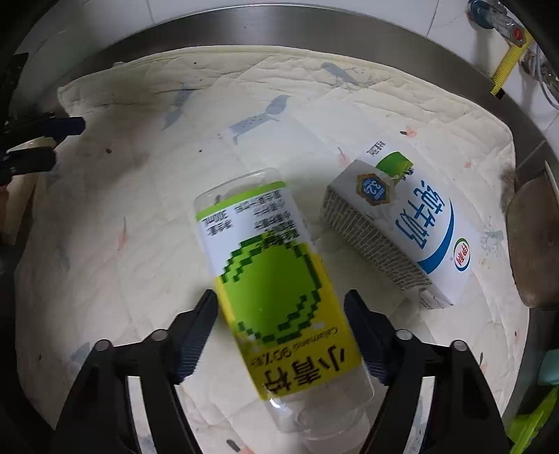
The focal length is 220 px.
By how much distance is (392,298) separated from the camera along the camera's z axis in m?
0.132

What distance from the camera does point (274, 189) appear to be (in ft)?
0.349

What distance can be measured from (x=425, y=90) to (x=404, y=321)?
251mm

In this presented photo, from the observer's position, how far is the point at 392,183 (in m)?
0.115

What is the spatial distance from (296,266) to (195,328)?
53 mm

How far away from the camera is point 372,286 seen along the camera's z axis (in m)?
0.135

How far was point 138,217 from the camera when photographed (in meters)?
0.154

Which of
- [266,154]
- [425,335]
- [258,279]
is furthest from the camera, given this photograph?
[266,154]

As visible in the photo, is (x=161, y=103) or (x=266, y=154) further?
(x=161, y=103)

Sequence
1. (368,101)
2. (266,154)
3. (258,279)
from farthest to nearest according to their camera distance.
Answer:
(368,101) > (266,154) > (258,279)

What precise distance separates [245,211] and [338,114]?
169mm

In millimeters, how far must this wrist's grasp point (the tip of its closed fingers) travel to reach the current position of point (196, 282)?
57

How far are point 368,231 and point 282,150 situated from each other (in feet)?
0.346

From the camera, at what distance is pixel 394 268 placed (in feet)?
0.390

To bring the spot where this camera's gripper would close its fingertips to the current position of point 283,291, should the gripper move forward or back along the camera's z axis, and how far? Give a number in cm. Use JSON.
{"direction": "back", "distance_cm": 3.8}

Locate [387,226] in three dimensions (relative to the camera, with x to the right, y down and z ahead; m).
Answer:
(0.059, -0.006, 0.105)

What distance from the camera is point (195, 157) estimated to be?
173 mm

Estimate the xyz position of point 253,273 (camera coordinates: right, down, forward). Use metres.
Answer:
(-0.011, 0.016, 0.095)

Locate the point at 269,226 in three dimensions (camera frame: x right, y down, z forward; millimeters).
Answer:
(-4, -5, 100)

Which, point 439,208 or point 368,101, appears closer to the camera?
point 439,208

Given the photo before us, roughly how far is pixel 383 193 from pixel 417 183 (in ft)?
0.102

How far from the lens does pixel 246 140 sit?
17.9 cm

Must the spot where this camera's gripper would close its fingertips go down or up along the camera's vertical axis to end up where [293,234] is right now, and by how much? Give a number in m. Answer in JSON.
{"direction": "up", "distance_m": 0.038}

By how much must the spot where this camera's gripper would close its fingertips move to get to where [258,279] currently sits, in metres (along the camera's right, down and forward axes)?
(-0.010, -0.018, -0.036)

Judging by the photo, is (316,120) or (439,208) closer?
(439,208)

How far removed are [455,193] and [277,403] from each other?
248 mm

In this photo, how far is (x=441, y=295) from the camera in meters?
0.093
